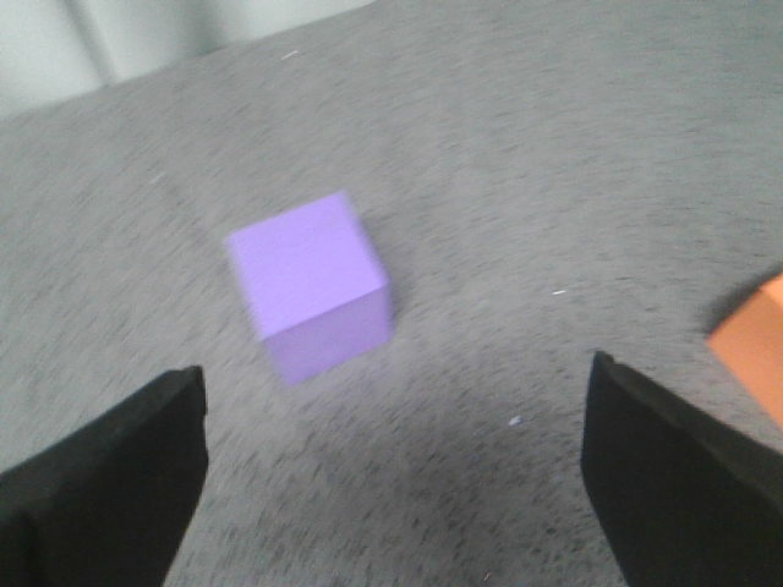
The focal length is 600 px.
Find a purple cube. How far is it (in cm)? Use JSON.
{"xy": [313, 281], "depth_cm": 28.0}
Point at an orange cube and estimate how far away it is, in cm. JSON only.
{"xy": [749, 341], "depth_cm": 28.8}
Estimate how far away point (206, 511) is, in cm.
28.7
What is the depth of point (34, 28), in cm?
39.6
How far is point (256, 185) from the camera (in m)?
0.391
